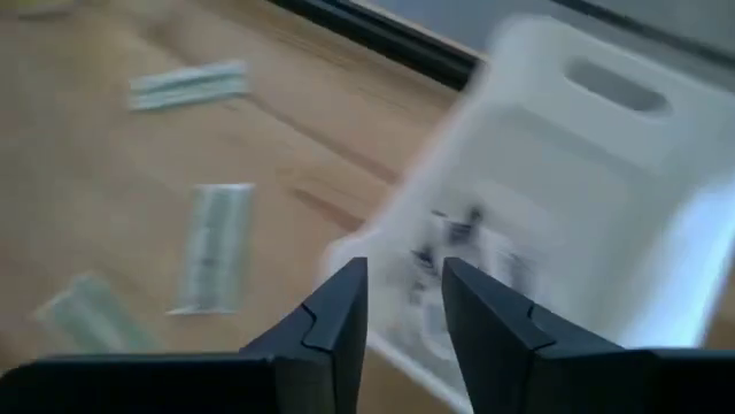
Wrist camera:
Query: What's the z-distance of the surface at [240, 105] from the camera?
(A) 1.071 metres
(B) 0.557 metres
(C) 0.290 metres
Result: C
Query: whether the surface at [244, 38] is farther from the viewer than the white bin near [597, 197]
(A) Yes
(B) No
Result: A
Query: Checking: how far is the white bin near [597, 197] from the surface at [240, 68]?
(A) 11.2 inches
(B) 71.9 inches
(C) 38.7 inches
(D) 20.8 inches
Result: A
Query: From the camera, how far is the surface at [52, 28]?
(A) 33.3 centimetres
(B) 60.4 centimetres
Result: A
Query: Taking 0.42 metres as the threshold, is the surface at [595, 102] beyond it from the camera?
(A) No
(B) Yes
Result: A
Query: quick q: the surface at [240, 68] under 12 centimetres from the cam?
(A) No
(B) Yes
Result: A
